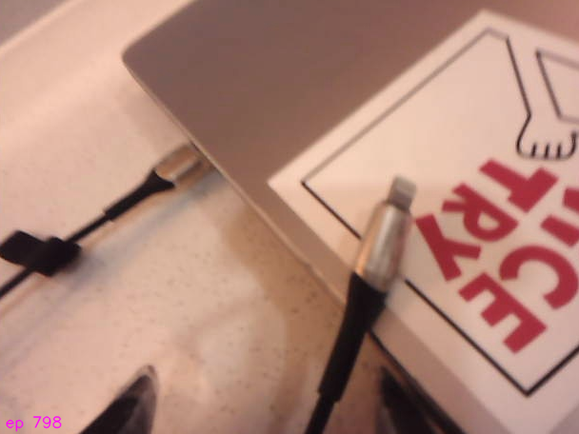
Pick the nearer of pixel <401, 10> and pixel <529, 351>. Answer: pixel <529, 351>
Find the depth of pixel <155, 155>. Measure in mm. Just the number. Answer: 193
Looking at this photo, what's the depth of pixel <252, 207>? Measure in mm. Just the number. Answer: 129
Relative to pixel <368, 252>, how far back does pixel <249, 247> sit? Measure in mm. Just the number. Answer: 51
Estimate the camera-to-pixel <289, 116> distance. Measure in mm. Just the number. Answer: 144
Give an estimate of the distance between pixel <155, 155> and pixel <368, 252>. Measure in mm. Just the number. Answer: 128
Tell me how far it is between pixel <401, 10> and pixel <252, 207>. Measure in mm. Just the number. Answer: 92
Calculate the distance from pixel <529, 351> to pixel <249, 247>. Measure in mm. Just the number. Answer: 89
